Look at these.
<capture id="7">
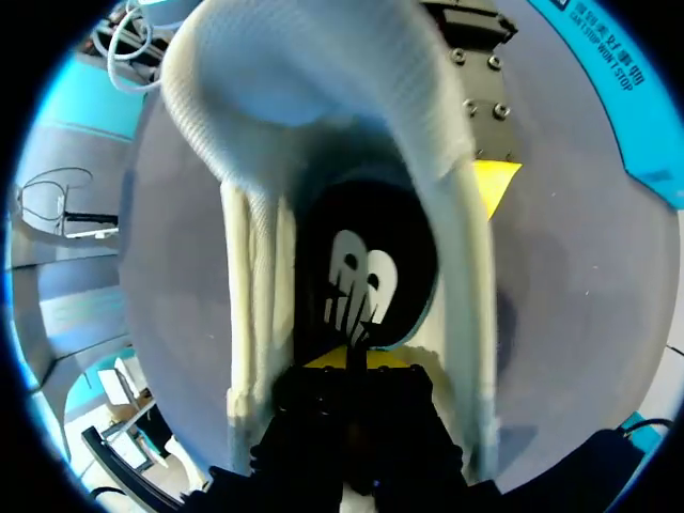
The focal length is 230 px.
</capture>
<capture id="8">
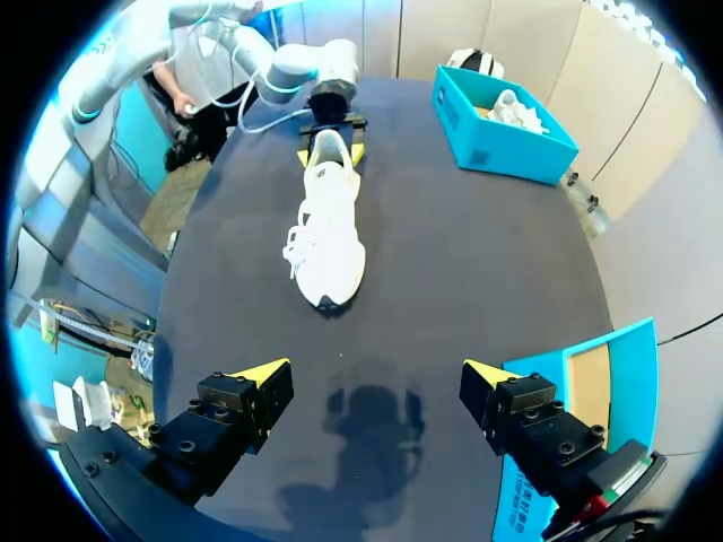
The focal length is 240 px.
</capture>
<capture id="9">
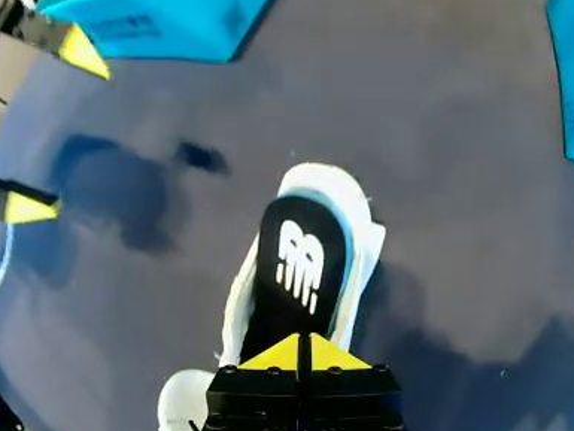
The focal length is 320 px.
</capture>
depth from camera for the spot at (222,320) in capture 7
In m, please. Relative to the camera, the spot at (222,320) in capture 7 sits at a depth of 0.15 m.
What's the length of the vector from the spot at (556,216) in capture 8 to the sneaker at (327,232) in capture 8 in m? The distance from the spot at (556,216) in capture 8 to the sneaker at (327,232) in capture 8 is 0.51 m.
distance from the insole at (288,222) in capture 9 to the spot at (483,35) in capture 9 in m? From the insole at (288,222) in capture 9 to the spot at (483,35) in capture 9 it is 0.36 m.
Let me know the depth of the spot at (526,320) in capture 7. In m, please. The camera is separated from the spot at (526,320) in capture 7 by 0.12 m.
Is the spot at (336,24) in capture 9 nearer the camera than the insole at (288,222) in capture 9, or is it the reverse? Of the spot at (336,24) in capture 9 and the insole at (288,222) in capture 9, nearest the camera position is the insole at (288,222) in capture 9.
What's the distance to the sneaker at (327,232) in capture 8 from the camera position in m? Measured from the camera, the sneaker at (327,232) in capture 8 is 0.31 m away.
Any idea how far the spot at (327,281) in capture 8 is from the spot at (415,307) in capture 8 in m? The segment joining the spot at (327,281) in capture 8 and the spot at (415,307) in capture 8 has a length of 0.14 m.
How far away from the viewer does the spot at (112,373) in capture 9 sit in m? From the lens, the spot at (112,373) in capture 9 is about 0.29 m away.
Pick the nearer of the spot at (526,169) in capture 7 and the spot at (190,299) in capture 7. Checking the spot at (526,169) in capture 7 against the spot at (190,299) in capture 7, the one with less depth is the spot at (526,169) in capture 7.
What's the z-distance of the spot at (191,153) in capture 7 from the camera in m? From where the picture was taken, the spot at (191,153) in capture 7 is about 0.15 m away.
